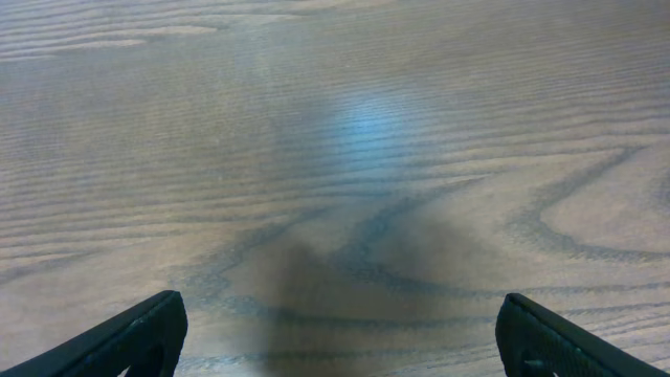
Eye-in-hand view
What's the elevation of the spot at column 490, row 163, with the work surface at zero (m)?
Its height is 0.000 m.
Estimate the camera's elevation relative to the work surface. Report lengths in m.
It's 0.201 m up.
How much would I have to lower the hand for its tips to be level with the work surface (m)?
I'd estimate 0.100 m.
